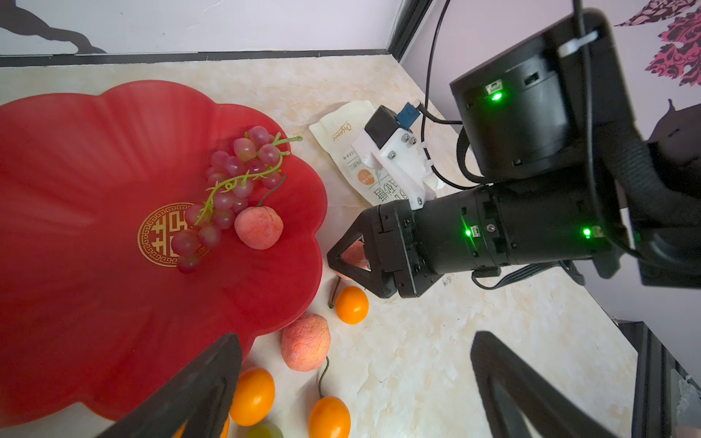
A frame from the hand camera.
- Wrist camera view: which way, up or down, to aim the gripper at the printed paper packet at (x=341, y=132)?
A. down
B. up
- B.
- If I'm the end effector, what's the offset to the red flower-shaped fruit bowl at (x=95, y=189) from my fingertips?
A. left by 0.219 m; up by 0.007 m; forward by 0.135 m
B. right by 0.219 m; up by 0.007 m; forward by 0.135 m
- A.
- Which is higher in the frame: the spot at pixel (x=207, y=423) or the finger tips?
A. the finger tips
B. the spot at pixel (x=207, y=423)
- A.
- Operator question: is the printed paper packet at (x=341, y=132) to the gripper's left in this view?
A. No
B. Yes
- B.
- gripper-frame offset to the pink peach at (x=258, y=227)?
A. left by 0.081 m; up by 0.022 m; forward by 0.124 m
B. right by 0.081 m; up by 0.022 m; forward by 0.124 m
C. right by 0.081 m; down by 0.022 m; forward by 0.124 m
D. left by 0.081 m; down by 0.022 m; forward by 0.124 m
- D.
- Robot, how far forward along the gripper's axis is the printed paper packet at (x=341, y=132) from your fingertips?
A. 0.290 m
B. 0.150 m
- A.
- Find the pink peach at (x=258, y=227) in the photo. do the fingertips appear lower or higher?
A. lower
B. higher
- A.
